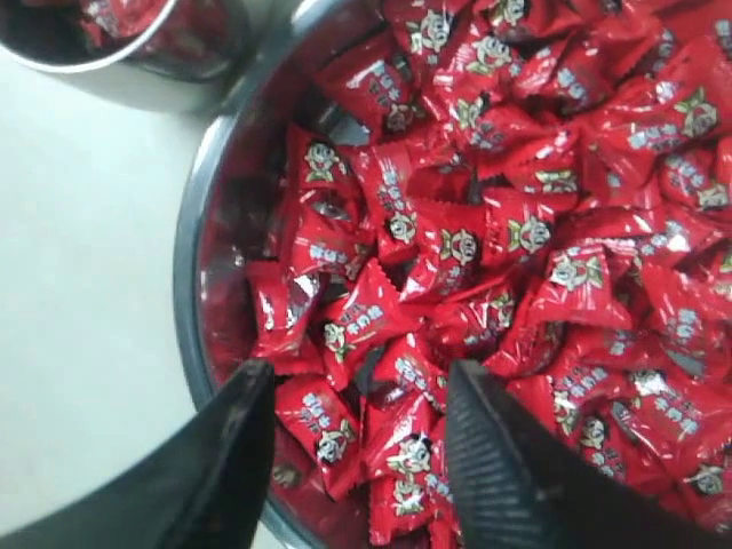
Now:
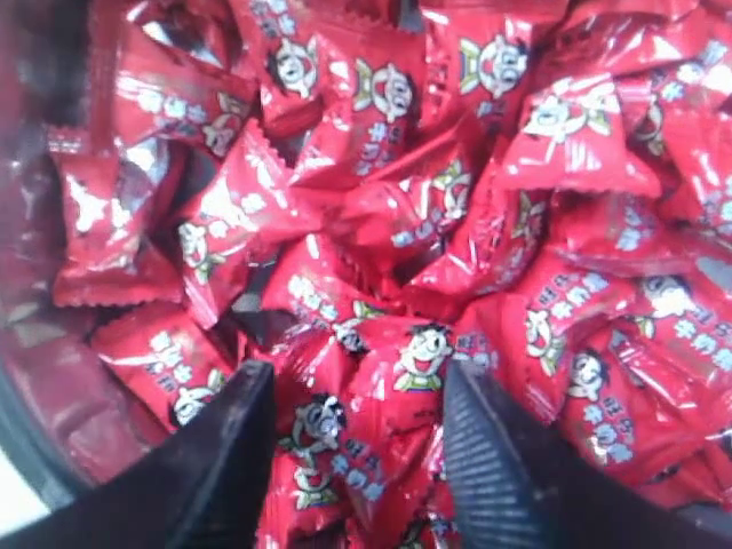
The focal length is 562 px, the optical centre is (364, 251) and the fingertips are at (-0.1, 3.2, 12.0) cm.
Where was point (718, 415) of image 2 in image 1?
[688, 464]
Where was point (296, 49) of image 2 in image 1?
[403, 217]
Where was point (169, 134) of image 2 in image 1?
[324, 269]
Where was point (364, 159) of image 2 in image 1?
[445, 287]
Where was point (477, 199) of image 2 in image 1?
[519, 315]
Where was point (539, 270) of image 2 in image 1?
[561, 364]
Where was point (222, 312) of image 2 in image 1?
[349, 381]
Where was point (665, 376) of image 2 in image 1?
[650, 435]
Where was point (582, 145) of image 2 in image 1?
[584, 294]
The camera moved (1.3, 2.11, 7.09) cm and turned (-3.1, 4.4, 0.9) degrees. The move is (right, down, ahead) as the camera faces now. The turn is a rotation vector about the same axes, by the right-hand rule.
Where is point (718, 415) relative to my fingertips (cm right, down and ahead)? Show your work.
Same point in image 1: (688, 464)
Lens distortion: small
Corrected for the turn = (688, 464) rotated by (3.1, -4.4, -0.9) degrees = (631, 418)
Disparity in x = 631 - 718 = -87 px
Pixels from centre = 631 - 364 = 267 px
Depth = (focal length · move right - pixels from centre · move ahead) / disparity = (562 · 1.3 - 267 · 7.09) / (-87) = (730.6 - 1893.03) / (-87) = -1162.43 / (-87) = 13.4 cm
Right of the camera = (x - centre x) · depth / focal length = (718 - 364) · 13.4 / 562 = 8.4 cm
Down from the camera = (y - centre y) · depth / focal length = (415 - 251) · 13.4 / 562 = 3.9 cm
Offset = (right, down, depth) - fingertips = (8.4, 3.9, 13.4) - (-0.1, 3.2, 12.0) = (8.5, 0.7, 1.4) cm
If I closed now, would that point be between the fingertips? no
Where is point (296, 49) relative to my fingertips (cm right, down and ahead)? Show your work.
Same point in image 1: (403, 217)
Lens distortion: small
Corrected for the turn = (403, 217) rotated by (3.1, -4.4, -0.9) degrees = (359, 186)
Disparity in y = 186 - 49 = 137 px
Pixels from centre = 186 - 251 = -65 px
Depth = (focal length · move down - pixels from centre · move ahead) / disparity = (562 · 2.11 - (-65) · 7.09) / 137 = (1185.82 - (-460.85)) / 137 = 1646.67 / 137 = 12.0 cm
Right of the camera = (x - centre x) · depth / focal length = (296 - 364) · 12.0 / 562 = -1.5 cm
Down from the camera = (y - centre y) · depth / focal length = (49 - 251) · 12.0 / 562 = -4.3 cm
Offset = (right, down, depth) - fingertips = (-1.5, -4.3, 12.0) - (-0.1, 3.2, 12.0) = (-1.4, -7.5, 0.0) cm
If I closed now, would that point be between the fingertips? no
